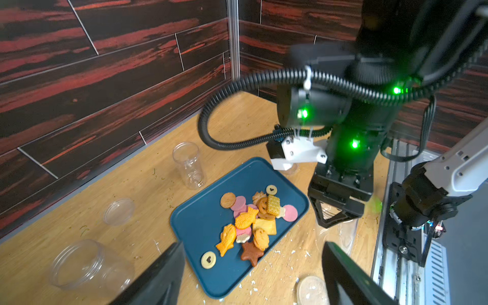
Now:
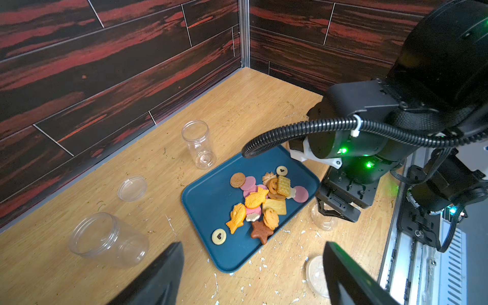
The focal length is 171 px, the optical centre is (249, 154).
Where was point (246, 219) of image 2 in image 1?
[236, 241]
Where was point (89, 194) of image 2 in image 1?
[72, 219]
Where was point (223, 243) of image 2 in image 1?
[213, 266]
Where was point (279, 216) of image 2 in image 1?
[269, 236]
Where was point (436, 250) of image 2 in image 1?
[419, 265]
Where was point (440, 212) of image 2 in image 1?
[421, 227]
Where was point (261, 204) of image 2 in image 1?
[251, 225]
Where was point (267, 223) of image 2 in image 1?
[257, 244]
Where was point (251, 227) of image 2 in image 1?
[241, 248]
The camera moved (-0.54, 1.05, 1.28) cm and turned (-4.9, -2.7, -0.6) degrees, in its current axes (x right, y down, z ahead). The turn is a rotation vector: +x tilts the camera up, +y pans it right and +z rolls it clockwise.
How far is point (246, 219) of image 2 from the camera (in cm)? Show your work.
In image 1: (236, 241)
Lens distortion: small, but non-square pixels can throw off triangulation
Estimated depth ≈ 37.8 cm
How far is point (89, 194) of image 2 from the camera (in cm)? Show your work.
In image 1: (72, 219)
Lens distortion: small
Corrected for the turn = (72, 219) rotated by (4.9, 2.7, 0.6) degrees = (92, 199)
Parallax in y = 199 - 194 = 5 px, too small to triangulate
Estimated depth ≈ 43.7 cm
